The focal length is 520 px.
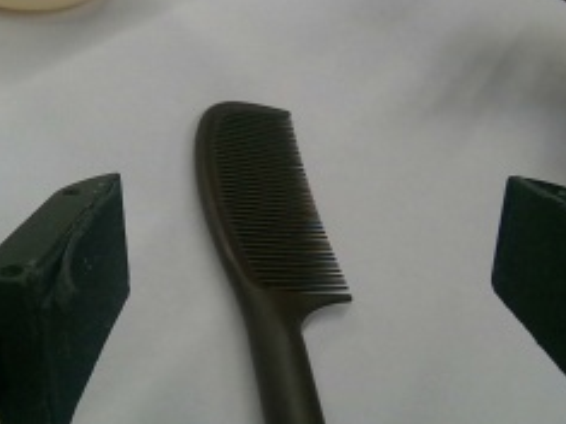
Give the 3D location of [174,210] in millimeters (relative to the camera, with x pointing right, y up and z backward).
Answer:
(-44, 1, -208)

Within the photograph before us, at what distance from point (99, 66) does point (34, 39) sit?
3.2 cm

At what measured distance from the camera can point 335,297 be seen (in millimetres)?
205

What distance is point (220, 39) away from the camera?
0.28m

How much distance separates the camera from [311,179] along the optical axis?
245 mm

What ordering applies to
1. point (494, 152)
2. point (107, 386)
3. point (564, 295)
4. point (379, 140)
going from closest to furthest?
point (564, 295)
point (107, 386)
point (379, 140)
point (494, 152)

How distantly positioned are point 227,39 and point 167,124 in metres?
0.08

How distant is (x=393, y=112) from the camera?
0.973 feet

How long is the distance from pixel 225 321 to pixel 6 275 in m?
0.13

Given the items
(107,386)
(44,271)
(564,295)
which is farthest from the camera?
(107,386)

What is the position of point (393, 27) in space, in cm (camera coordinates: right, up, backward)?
(7.3, 12.3, -34.8)

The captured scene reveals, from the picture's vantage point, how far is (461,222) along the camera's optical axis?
263 mm

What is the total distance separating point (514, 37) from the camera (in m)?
0.40

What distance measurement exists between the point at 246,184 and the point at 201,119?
4.3cm

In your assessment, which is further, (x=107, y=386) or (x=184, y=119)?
(x=184, y=119)

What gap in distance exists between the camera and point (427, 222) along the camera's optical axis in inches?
10.04

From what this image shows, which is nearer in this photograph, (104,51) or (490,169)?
(104,51)

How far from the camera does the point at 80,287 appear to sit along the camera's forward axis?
0.08 meters

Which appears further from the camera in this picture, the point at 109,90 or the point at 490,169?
the point at 490,169

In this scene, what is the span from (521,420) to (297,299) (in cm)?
10.2

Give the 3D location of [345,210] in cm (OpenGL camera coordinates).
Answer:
(2.8, 0.1, -24.1)

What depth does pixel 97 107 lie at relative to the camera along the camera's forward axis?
0.736 ft

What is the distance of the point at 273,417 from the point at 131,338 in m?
0.05
